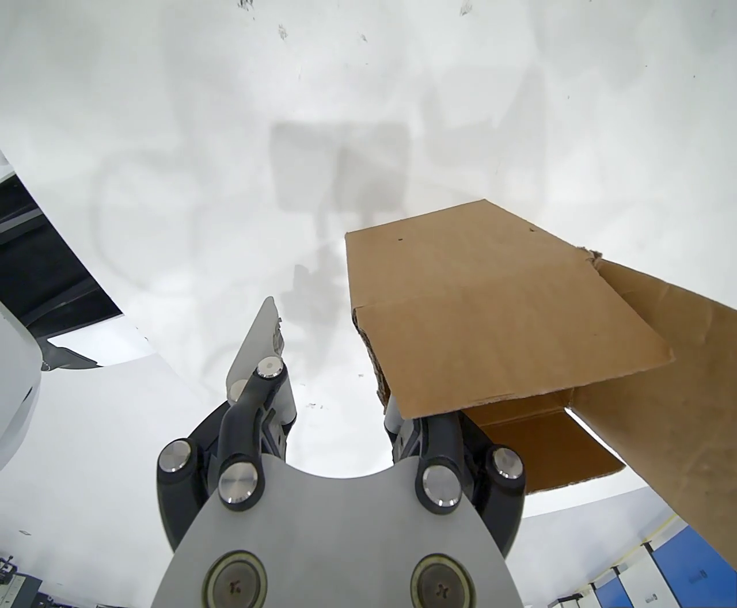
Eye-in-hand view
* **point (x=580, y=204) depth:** 0.151 meters
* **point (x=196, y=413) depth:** 1.323 meters
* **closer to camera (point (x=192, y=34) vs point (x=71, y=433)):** point (x=192, y=34)
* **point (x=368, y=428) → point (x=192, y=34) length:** 0.291 meters
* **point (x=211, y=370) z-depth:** 0.215 meters
